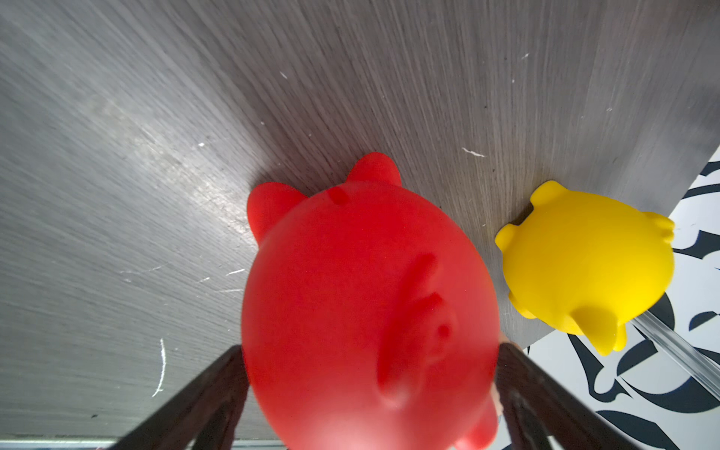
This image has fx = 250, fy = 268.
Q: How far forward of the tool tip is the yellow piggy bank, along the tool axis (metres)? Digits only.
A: 0.084
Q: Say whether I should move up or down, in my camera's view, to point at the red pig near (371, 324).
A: up
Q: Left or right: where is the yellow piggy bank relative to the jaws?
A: right
